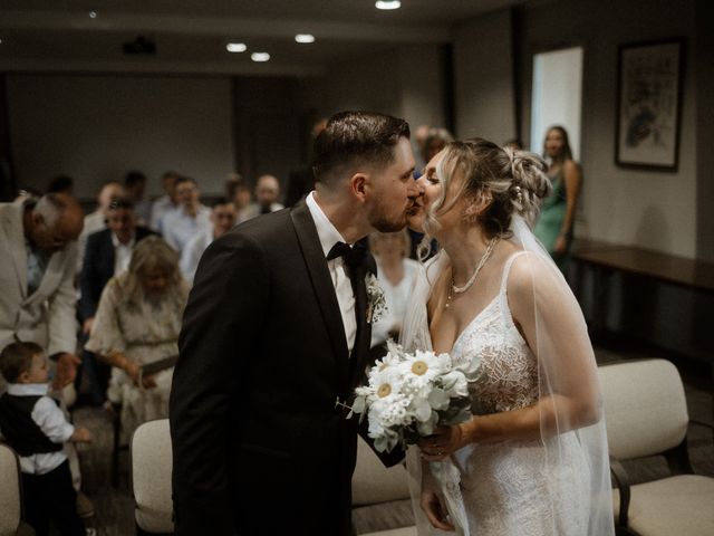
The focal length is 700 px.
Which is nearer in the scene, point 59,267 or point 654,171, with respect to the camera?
point 59,267

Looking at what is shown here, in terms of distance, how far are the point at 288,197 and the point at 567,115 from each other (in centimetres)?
395

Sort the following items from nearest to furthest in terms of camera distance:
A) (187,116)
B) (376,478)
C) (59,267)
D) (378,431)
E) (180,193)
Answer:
(378,431), (376,478), (59,267), (180,193), (187,116)

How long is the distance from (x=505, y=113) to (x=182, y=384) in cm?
753

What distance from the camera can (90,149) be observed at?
13031 mm

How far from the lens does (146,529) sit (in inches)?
101

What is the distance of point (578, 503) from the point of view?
6.37 ft

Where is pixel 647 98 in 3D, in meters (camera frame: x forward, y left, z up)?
(6.26, -2.60, 1.51)

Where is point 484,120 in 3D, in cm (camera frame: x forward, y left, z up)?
(901, -165, 191)

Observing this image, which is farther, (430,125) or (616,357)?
(430,125)

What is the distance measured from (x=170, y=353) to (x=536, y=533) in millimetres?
2674

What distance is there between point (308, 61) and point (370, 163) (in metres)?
11.8

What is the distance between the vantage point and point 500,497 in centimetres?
195

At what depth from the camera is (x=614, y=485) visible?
290cm

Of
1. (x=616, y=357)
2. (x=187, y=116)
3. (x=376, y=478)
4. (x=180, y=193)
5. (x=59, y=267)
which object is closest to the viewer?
(x=376, y=478)

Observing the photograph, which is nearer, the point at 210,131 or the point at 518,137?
the point at 518,137

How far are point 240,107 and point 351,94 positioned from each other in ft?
12.8

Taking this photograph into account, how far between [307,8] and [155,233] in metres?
3.81

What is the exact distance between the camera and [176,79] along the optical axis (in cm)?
1347

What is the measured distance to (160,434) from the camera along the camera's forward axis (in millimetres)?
2629

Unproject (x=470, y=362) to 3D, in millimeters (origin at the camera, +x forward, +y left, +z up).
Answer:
(1738, -282, -234)

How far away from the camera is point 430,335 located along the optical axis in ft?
6.89

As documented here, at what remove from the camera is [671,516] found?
2611 mm
